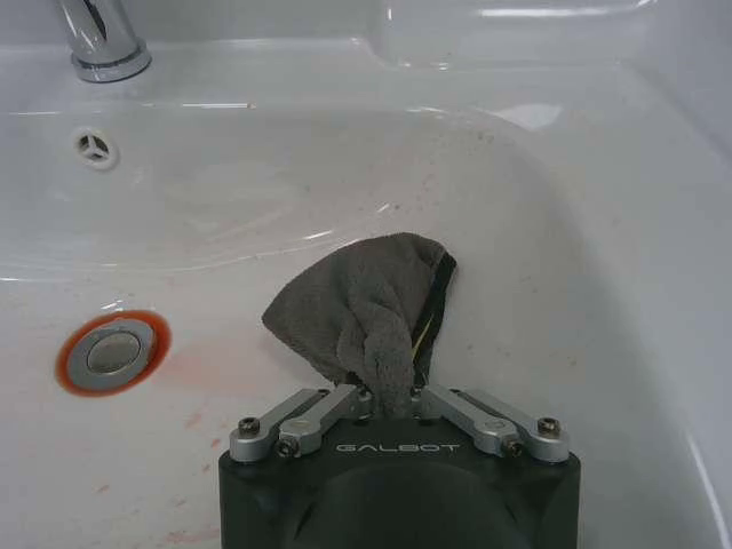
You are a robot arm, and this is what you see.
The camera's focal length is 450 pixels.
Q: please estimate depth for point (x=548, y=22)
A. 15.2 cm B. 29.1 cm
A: B.
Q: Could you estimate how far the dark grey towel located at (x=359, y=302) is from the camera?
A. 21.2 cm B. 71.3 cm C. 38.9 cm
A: A.
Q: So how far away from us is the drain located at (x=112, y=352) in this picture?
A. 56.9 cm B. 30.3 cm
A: B.
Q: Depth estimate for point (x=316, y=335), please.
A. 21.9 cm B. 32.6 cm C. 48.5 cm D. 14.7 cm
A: A.
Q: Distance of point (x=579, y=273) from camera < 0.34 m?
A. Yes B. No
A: A.
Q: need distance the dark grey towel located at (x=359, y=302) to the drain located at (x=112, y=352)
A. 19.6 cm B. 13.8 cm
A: A.
